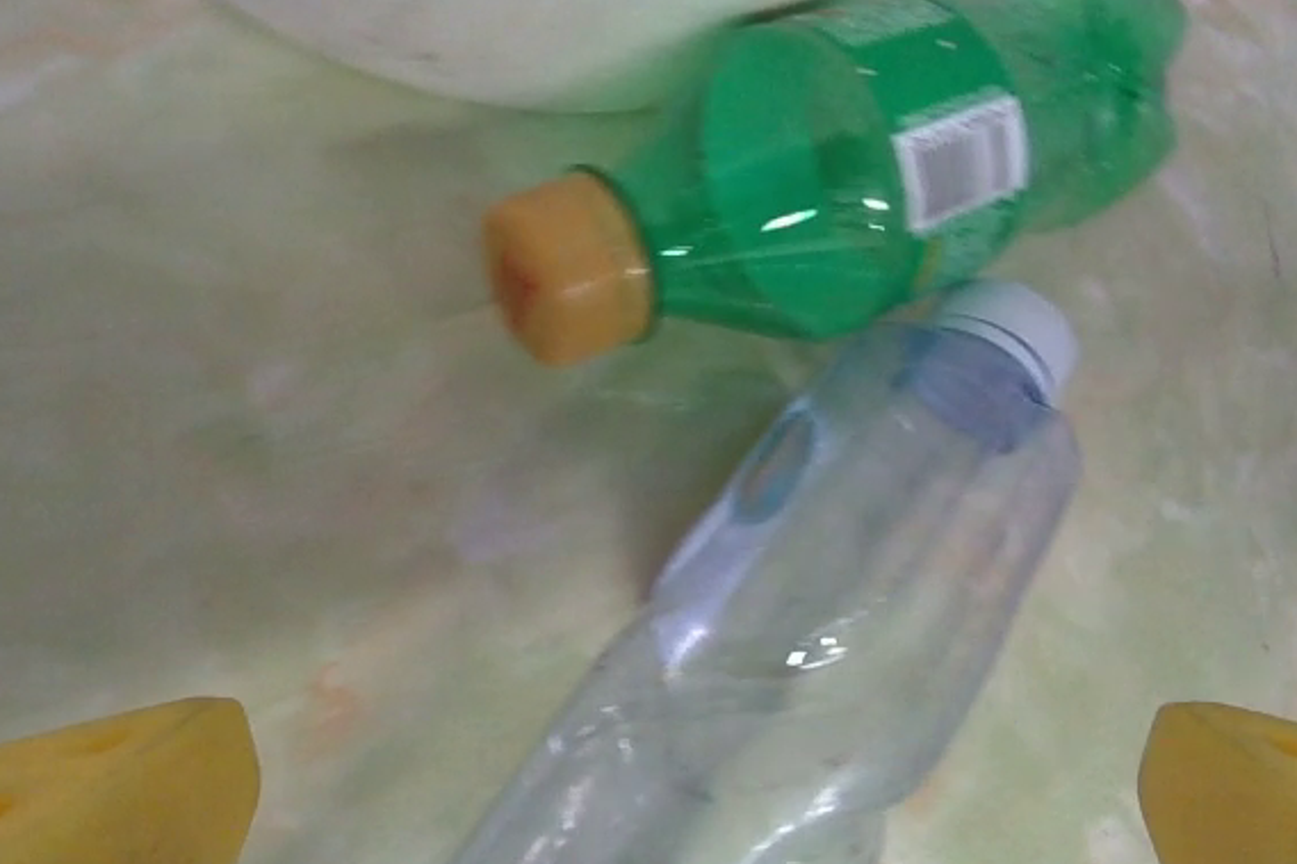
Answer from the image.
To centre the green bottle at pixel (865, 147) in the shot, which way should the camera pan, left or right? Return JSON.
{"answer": "right"}
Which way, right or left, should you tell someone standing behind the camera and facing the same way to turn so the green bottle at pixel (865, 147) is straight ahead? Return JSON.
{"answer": "right"}
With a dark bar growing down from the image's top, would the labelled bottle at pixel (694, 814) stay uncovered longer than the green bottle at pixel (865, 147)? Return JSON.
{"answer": "yes"}
